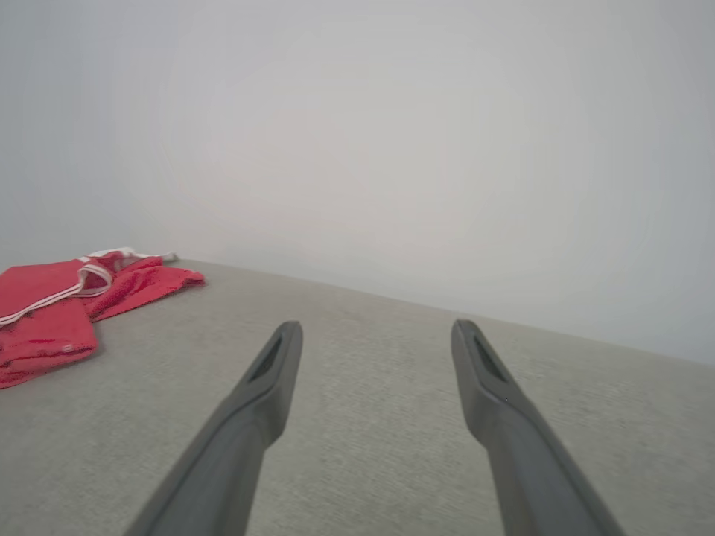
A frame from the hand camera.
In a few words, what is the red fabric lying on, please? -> A plain grey surface
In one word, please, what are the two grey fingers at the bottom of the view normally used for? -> Gripping
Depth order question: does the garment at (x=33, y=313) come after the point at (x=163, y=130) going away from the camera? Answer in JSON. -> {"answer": false}
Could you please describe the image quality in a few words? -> Slightly soft and hazy
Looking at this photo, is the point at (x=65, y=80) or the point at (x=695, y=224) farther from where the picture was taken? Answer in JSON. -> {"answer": "point at (x=65, y=80)"}
